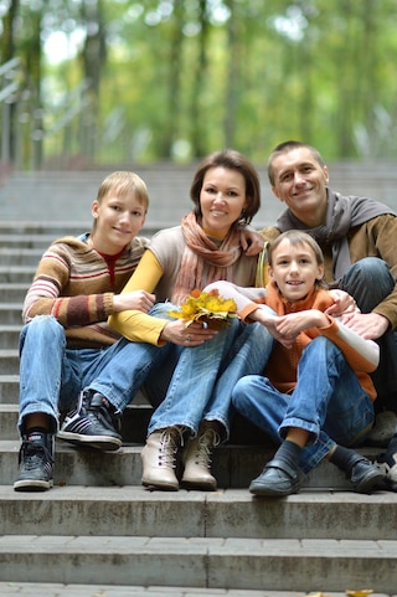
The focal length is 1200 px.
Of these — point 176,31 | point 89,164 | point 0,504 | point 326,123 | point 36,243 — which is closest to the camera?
point 0,504

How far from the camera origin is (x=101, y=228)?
5432mm

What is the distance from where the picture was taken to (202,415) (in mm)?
4929

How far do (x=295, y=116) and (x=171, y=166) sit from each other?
1808 cm

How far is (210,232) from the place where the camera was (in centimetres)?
541

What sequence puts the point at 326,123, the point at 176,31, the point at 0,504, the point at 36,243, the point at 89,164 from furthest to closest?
the point at 326,123 → the point at 176,31 → the point at 89,164 → the point at 36,243 → the point at 0,504

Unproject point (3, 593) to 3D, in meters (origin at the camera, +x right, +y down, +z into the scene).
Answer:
(-0.69, 1.04, 4.27)

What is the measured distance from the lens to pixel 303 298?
506cm

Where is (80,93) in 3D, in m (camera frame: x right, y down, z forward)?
(-1.74, -3.00, 17.57)

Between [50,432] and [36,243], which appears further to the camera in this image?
[36,243]

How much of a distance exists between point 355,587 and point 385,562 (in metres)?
0.14

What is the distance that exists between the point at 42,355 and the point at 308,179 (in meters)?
1.47

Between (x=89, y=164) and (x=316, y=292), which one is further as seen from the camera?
(x=89, y=164)

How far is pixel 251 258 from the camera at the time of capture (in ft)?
17.9

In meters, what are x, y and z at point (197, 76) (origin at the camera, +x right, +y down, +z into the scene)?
(-0.01, -4.21, 22.67)

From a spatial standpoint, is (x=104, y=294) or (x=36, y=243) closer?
(x=104, y=294)

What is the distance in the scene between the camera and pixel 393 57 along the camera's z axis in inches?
1159

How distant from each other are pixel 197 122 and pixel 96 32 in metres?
5.20

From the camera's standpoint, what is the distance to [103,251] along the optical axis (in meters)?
5.48

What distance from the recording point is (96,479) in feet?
16.7

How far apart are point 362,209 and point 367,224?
8 centimetres

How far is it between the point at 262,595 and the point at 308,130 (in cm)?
2445

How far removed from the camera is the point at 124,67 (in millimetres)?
30473
